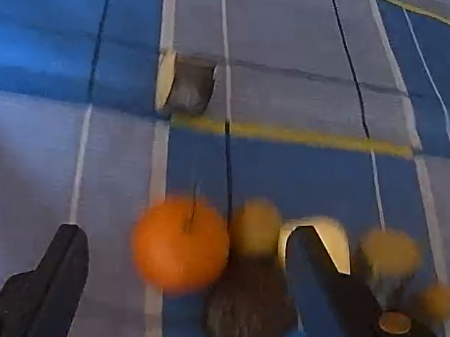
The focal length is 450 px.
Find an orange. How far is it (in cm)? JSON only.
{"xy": [181, 244], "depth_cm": 17.6}
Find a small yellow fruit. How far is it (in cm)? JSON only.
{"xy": [256, 217], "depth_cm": 20.2}
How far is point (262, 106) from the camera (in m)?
0.262
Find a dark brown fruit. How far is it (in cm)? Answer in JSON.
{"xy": [249, 319], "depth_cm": 17.2}
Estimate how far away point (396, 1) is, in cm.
36.0
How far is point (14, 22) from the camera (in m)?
0.247
